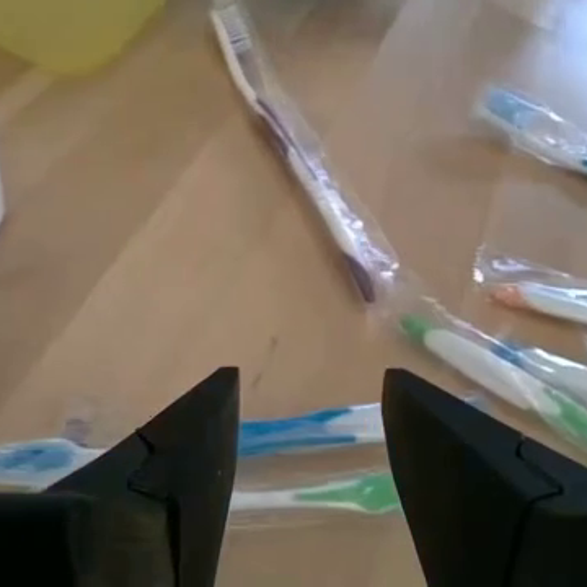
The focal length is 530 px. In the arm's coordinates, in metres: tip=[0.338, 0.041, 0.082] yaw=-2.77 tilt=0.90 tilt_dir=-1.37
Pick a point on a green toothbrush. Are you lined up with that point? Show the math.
Green toothbrush: at (362, 494)
Where the gripper would land, going straight down: (239, 479)
Gap right in the picture ≈ 0.042 m
Gap up in the picture ≈ -0.005 m
Picture right, in the arm's axes = (cos(yaw), sin(yaw)) = (cos(-2.77), sin(-2.77)) = (-0.932, -0.363)
Picture up, in the arm's axes = (-sin(yaw), cos(yaw)) = (0.363, -0.932)
Move = gap right × picture right + gap up × picture up = 0.042 × (-0.932, -0.363) + (-0.005) × (0.363, -0.932) = (-0.041, -0.011) m
New position = tip + move = (0.338, 0.041) + (-0.041, -0.011) = (0.297, 0.030) m
Distance to move = √((-0.041)² + (-0.011)²) = 0.042 m
Lined up (within 0.02 m)? 0.042 ≥ 0.02, so no
